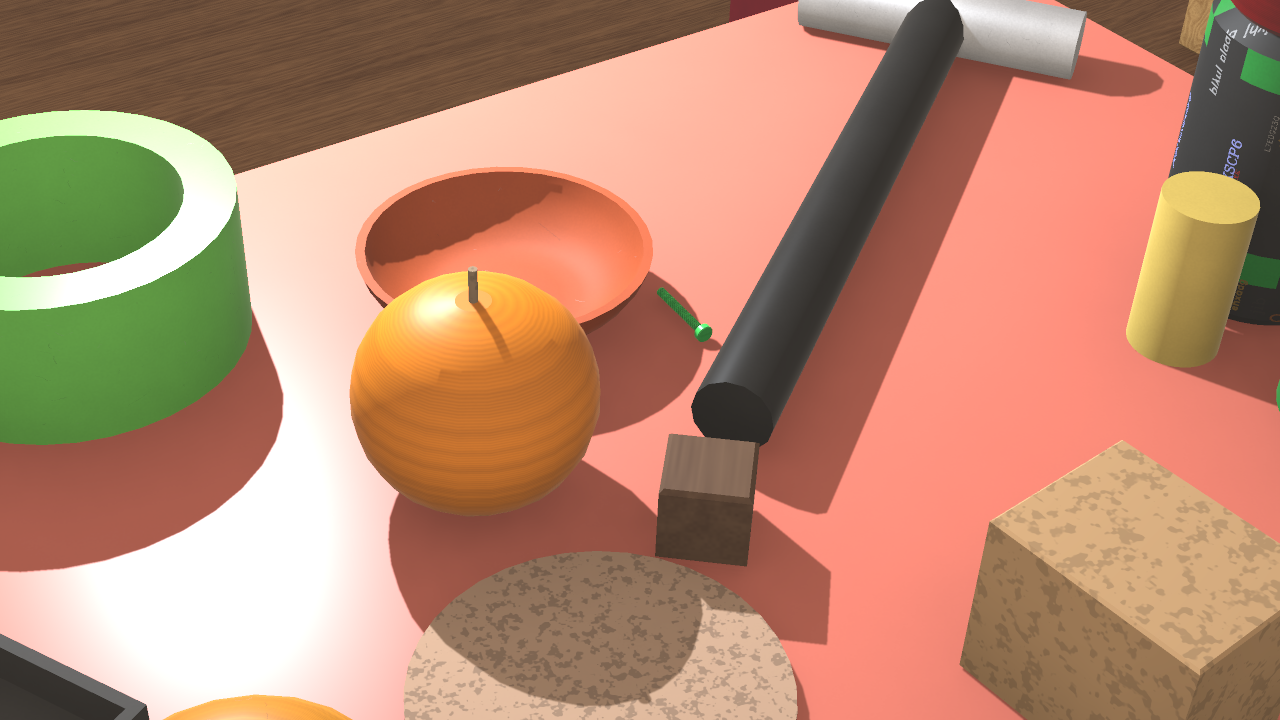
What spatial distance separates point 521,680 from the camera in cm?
45.0

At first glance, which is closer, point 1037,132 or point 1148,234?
point 1148,234

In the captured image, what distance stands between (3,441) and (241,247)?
0.089 meters

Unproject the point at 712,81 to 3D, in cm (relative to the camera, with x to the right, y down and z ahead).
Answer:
(2.8, -10.8, 69.9)

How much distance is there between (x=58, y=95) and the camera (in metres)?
2.281

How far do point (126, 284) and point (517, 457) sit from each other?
124 mm

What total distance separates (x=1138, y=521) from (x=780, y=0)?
1764 mm

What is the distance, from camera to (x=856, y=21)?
2.353ft

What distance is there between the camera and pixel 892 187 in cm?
64.3

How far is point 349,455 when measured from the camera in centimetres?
52.0

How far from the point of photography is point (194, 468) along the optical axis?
514mm

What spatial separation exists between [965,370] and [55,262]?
0.964 feet

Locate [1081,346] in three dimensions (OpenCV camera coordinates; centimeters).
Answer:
(14.0, -0.4, 57.3)

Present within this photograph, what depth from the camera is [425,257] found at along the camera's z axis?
0.588 m

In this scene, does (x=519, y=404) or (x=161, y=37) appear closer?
(x=519, y=404)

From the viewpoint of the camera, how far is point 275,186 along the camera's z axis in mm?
630

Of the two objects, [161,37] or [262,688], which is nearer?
[262,688]
